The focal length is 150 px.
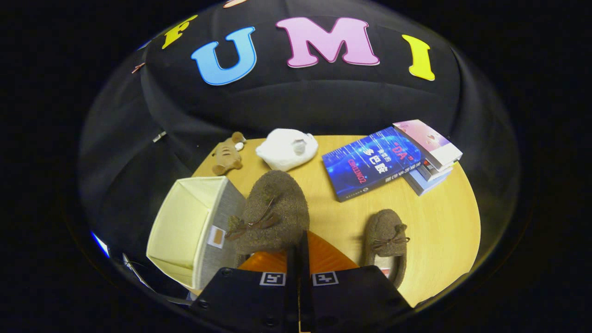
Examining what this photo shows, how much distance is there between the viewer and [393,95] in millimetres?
453

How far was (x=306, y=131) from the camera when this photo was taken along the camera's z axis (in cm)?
67.3

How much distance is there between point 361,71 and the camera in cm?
40.7

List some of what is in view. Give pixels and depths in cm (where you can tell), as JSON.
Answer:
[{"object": "open storage box", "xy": [194, 226], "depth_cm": 33.3}, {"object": "brown slipper", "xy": [273, 212]}, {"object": "wooden table", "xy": [444, 226]}]

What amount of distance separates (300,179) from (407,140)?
355 mm

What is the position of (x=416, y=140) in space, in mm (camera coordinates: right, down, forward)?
(352, -110, 351)

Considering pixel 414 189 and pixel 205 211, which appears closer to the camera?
pixel 414 189

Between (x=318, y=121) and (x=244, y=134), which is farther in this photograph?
(x=244, y=134)

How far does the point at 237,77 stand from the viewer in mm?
477

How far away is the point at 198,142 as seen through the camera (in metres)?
0.81

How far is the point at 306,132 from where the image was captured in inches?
26.61

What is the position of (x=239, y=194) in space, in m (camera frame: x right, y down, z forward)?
(-0.132, 0.057, 0.314)

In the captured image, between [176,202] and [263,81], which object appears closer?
[176,202]

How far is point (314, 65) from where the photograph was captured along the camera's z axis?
421 mm

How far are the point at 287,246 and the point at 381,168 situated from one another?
1.081 ft

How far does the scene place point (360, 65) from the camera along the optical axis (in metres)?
0.38

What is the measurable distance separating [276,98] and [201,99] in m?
0.42

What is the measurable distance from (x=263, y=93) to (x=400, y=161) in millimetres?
579
